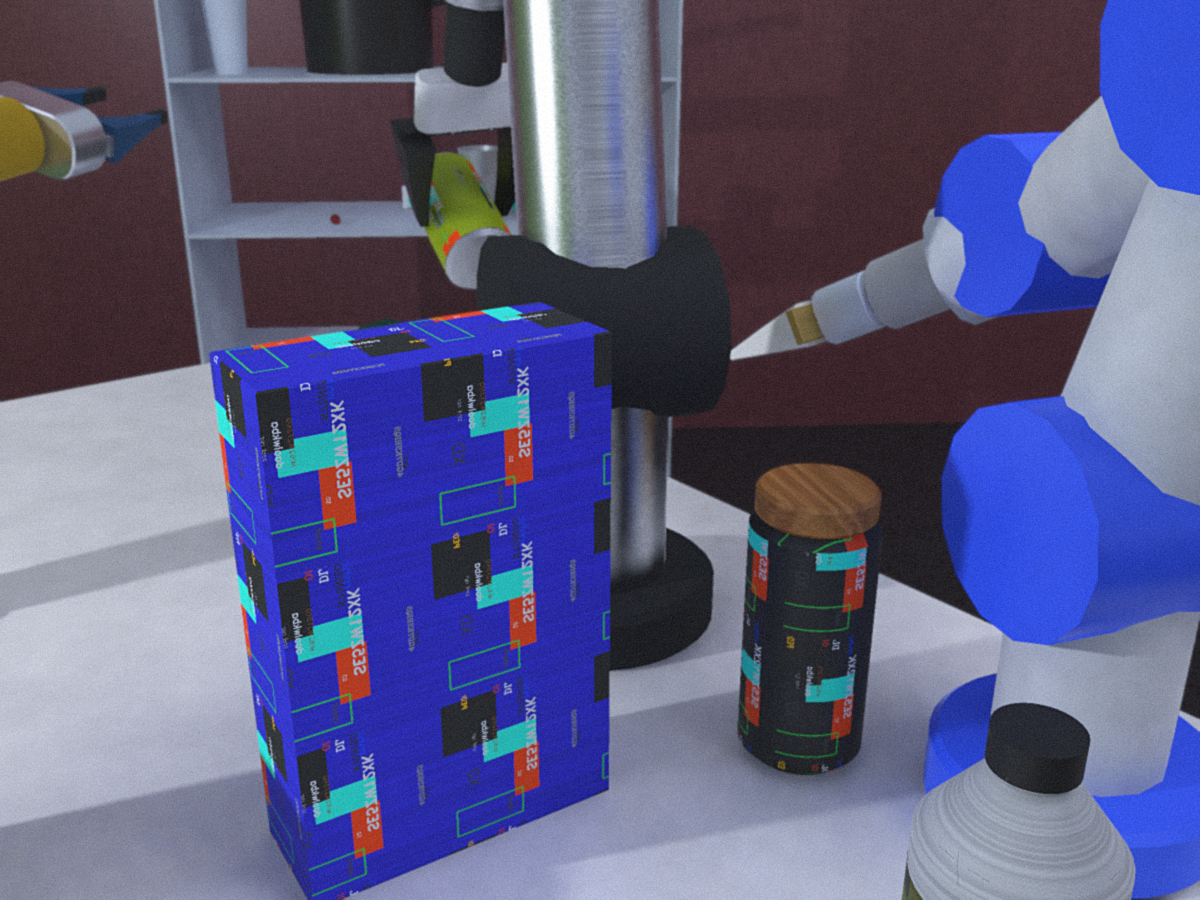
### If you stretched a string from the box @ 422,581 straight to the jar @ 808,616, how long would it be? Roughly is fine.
approximately 183 mm

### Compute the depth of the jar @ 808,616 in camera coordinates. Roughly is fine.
approximately 533 mm

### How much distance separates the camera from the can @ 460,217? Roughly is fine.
approximately 986 mm

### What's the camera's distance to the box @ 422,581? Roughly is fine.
approximately 463 mm

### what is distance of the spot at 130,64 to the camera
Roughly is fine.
approximately 2466 mm

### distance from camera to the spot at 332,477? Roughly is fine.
approximately 427 mm

